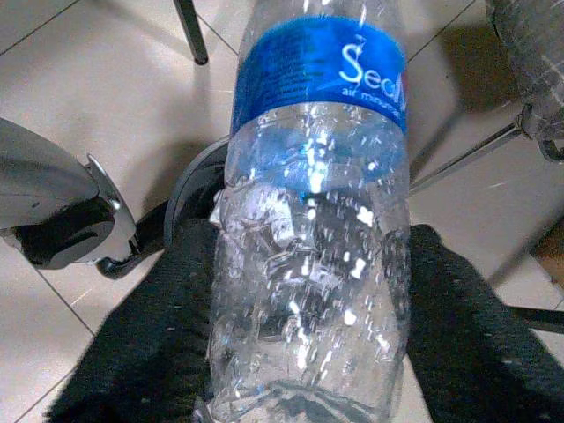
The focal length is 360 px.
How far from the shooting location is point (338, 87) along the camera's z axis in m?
0.084

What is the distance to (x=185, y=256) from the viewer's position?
0.260 feet

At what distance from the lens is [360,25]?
0.290 ft

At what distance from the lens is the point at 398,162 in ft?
0.302

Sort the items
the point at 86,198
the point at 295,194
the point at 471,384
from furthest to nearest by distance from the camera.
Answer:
the point at 86,198
the point at 295,194
the point at 471,384

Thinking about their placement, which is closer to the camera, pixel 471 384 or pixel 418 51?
pixel 471 384

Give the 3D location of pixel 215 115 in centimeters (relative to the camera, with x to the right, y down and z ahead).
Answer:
(-12.1, -16.4, 64.6)

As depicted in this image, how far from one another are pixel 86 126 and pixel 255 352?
671 mm

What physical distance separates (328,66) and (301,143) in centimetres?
1.9

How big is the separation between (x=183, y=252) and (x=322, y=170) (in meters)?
0.037

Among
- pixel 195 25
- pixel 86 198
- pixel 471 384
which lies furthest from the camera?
pixel 195 25

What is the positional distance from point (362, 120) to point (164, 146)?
60.0cm

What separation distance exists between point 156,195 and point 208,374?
578mm

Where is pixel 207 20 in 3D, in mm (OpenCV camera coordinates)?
(-140, -348, 669)

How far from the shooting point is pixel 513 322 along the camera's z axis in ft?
0.200

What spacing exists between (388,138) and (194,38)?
623mm

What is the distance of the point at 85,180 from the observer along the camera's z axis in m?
0.301

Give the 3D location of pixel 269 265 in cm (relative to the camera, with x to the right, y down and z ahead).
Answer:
(-0.3, 1.3, 8.0)

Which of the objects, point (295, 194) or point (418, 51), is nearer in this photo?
point (295, 194)

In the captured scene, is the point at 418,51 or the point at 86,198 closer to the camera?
the point at 86,198

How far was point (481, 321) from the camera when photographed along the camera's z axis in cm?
6.2

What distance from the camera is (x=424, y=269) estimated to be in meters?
0.083

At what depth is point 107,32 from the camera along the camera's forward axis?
655 millimetres
